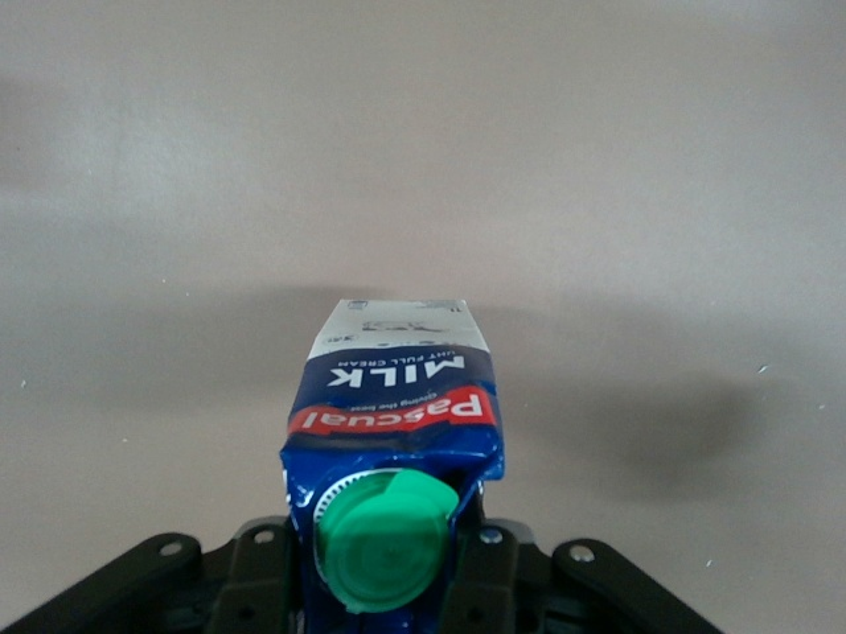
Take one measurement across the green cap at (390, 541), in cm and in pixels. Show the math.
True size: about 3.1 cm
Edge pixels: (313, 541), (448, 541)
Apparent size = 448 - 313 = 135 px
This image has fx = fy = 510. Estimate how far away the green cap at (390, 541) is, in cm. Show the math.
Distance from the camera = focal length * true size / apparent size = 510 * 3.1 / 135 = 11.7 cm
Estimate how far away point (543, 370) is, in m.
0.41
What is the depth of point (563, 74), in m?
0.38
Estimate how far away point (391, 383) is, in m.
0.15
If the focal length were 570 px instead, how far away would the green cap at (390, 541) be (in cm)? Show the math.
Distance from the camera = focal length * true size / apparent size = 570 * 3.1 / 135 = 13.1 cm
